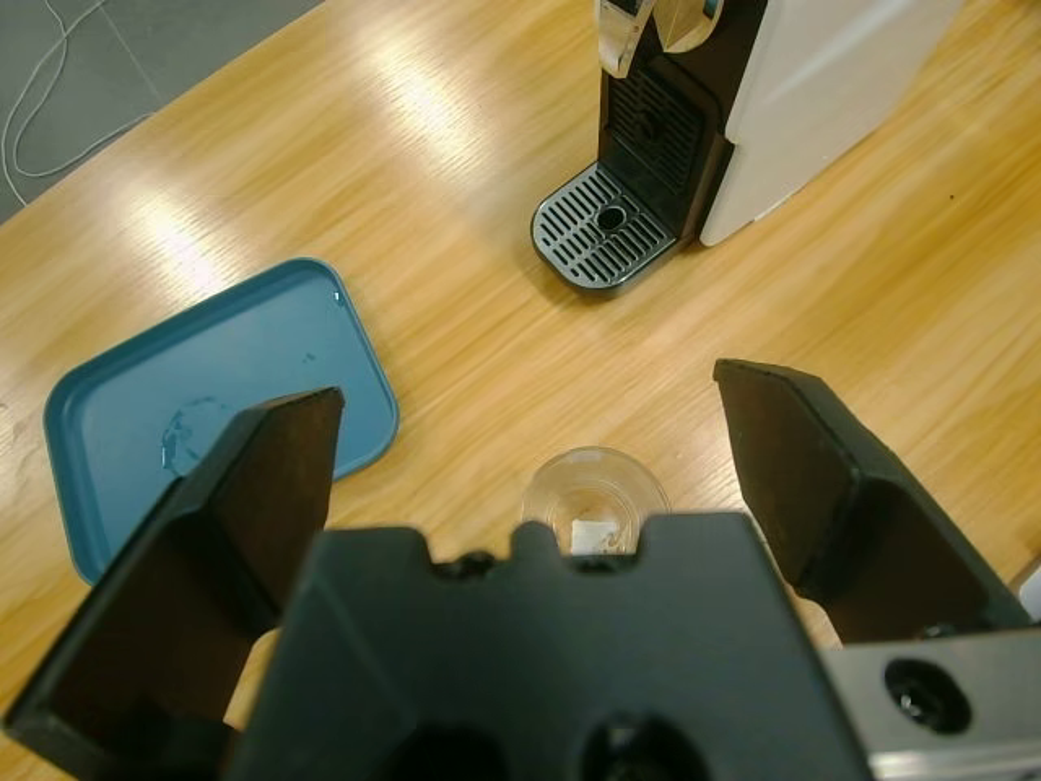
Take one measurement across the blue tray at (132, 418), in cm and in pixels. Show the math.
True span ≈ 23.6 cm
Edge pixels: (55, 484), (369, 344)
Span in the image = √((369 - 55)² + (484 - 344)²) = 344 px
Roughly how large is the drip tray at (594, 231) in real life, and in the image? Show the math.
True span ≈ 8.2 cm
Edge pixels: (554, 193), (635, 274)
Span in the image = √((635 - 554)² + (274 - 193)²) = 115 px
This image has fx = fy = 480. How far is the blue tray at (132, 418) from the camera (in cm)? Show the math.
Depth = focal length × true span / span in the image = 480 × 23.6 / 344 = 32.9 cm
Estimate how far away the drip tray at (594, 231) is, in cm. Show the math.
Depth = focal length × true span / span in the image = 480 × 8.2 / 115 = 34.2 cm
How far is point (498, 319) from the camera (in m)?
0.344
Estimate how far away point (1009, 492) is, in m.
0.285
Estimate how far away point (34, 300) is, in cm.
38.4
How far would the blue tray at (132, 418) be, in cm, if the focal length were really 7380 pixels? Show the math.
Depth = focal length × true span / span in the image = 7380 × 23.6 / 344 = 506.3 cm
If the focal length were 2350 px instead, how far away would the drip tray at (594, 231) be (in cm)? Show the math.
Depth = focal length × true span / span in the image = 2350 × 8.2 / 115 = 167.6 cm
